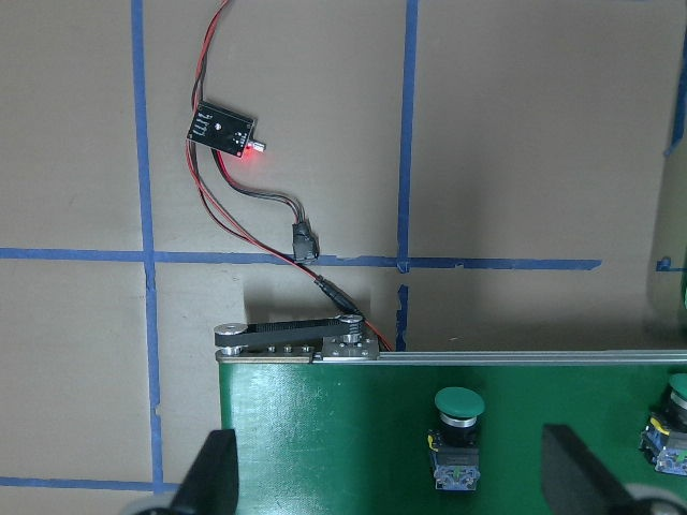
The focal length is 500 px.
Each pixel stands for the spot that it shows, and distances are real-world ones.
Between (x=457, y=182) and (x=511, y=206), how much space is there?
0.055m

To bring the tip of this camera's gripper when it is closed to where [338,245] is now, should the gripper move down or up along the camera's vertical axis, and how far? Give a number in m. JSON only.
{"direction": "up", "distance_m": 0.071}

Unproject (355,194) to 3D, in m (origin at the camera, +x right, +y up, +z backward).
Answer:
(0.009, 0.060, -0.463)

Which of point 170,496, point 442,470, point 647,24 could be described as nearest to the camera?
point 442,470

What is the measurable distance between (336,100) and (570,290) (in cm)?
28.3

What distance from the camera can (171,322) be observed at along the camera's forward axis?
484 mm

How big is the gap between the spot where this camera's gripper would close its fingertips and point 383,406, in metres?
0.266

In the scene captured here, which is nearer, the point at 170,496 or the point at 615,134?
the point at 615,134

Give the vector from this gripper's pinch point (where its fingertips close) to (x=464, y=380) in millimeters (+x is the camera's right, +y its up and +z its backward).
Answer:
(85, -43, -252)

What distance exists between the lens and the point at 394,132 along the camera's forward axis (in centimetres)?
45.3

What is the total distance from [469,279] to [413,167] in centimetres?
11.8

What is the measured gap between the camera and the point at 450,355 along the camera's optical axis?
1.385 ft

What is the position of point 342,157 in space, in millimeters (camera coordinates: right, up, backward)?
(-3, 94, -457)

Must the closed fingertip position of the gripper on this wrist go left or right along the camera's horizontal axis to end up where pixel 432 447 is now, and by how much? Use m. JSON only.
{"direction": "right", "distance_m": 0.057}

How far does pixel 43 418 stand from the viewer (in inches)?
19.75

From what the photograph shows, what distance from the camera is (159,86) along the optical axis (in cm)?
44.9

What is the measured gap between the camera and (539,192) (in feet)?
1.509

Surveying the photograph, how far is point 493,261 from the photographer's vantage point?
47.1 centimetres

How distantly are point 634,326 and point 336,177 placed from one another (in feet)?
1.050

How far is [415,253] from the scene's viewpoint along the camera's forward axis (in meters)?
0.471

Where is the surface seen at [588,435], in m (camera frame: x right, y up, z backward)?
(0.205, -0.148, -0.419)

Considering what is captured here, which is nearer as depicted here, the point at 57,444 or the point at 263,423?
the point at 263,423

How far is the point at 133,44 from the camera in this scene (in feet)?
1.455

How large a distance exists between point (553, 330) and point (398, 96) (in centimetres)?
26.7

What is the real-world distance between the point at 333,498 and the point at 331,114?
0.339 metres

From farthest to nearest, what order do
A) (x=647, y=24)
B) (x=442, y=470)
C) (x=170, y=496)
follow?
(x=170, y=496)
(x=647, y=24)
(x=442, y=470)

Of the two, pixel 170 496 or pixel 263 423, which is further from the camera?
pixel 170 496
